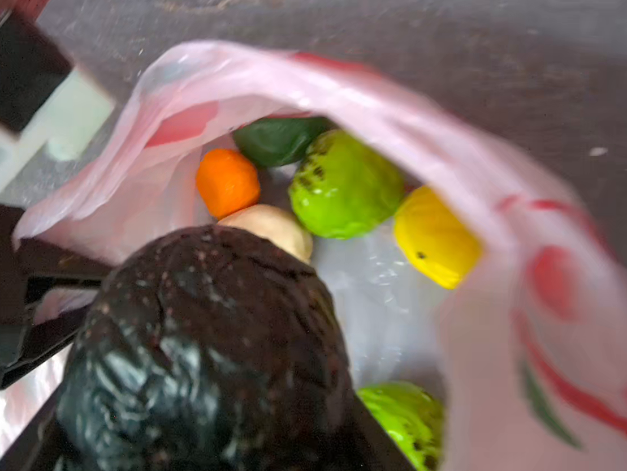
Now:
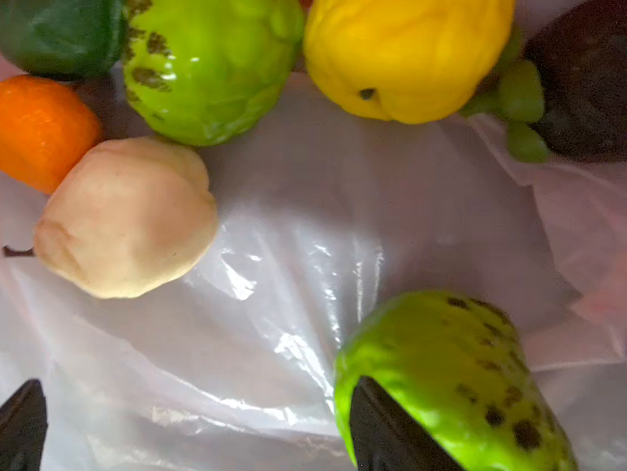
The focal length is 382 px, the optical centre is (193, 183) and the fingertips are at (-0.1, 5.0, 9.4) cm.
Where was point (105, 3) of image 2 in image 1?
[297, 134]
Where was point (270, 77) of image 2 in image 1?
[365, 218]
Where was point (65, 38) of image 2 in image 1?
[268, 140]
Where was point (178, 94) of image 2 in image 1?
[317, 200]
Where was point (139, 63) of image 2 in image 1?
[305, 176]
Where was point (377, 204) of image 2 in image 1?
[410, 322]
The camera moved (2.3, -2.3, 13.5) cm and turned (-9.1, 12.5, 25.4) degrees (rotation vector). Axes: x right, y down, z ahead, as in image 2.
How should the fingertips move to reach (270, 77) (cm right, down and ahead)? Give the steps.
Match in image 1: (365, 218)
Lens distortion: small, but non-square pixels can throw off triangulation
Estimated depth: about 14.4 cm
Right of the camera: about 2.9 cm
Down from the camera: about -3.8 cm
Offset = (right, down, depth) - fingertips = (2.9, -3.8, 14.4) - (-0.1, 5.0, 9.4) = (3.0, -8.8, 5.0) cm
Would the fingertips close on that exact spot? no
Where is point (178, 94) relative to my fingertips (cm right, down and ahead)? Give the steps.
Match in image 1: (317, 200)
Lens distortion: small
Corrected for the turn = (317, 200) rotated by (9.1, -12.5, -25.4) degrees = (216, 106)
Parallax in x = 216 - 178 = 38 px
Pixels from centre = 216 - 193 = 23 px
Depth = (focal length * move right - pixels from centre * move ahead) / parallax = (382 * 2.3 - 23 * 13.5) / 38 = (878.6 - 310.5) / 38 = 568.1 / 38 = 15.0 cm
Right of the camera: about -0.6 cm
Down from the camera: about -3.3 cm
Offset = (right, down, depth) - fingertips = (-0.6, -3.3, 15.0) - (-0.1, 5.0, 9.4) = (-0.5, -8.3, 5.6) cm
Would the fingertips close on that exact spot? no
